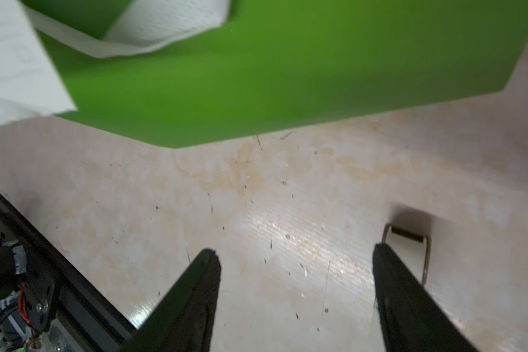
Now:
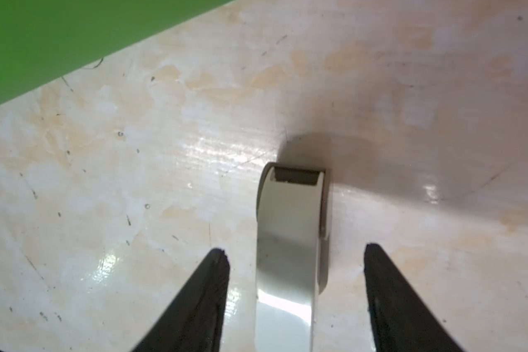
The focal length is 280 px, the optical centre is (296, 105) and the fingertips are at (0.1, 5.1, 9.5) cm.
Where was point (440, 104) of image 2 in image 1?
[514, 211]
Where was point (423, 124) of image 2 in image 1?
[501, 222]
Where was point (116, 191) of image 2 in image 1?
[269, 220]
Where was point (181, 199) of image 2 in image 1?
[313, 237]
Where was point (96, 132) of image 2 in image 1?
[268, 178]
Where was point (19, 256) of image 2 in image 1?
[182, 252]
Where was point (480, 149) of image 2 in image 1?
out of view
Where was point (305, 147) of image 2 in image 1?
[411, 219]
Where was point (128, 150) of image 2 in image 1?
[286, 194]
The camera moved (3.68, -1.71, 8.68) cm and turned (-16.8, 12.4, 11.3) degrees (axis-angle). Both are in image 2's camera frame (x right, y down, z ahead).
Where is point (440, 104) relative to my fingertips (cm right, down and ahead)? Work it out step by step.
In image 1: (514, 211)
Lens distortion: small, but non-square pixels can throw off triangulation
Estimated depth ≈ 10.9 cm
Right of the camera = (x − centre x) × depth / focal length = (440 − 296) × 10.9 / 280 = 5.6 cm
Down from the camera = (y − centre y) × depth / focal length = (104 − 105) × 10.9 / 280 = 0.0 cm
Offset = (right, down, depth) − fingertips = (5.6, 0.0, 10.9) − (0.1, 5.1, 9.5) = (5.5, -5.1, 1.4) cm
Between the fingers? no
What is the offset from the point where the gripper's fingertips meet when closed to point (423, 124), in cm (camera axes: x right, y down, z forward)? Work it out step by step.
In image 1: (501, 222)
Lens distortion: small, but non-square pixels can throw off triangulation
Estimated depth ≈ 11.2 cm
Right of the camera = (x − centre x) × depth / focal length = (423 − 296) × 11.2 / 280 = 5.1 cm
Down from the camera = (y − centre y) × depth / focal length = (124 − 105) × 11.2 / 280 = 0.8 cm
Offset = (right, down, depth) − fingertips = (5.1, 0.8, 11.2) − (0.1, 5.1, 9.5) = (5.0, -4.3, 1.7) cm
Between the fingers? no
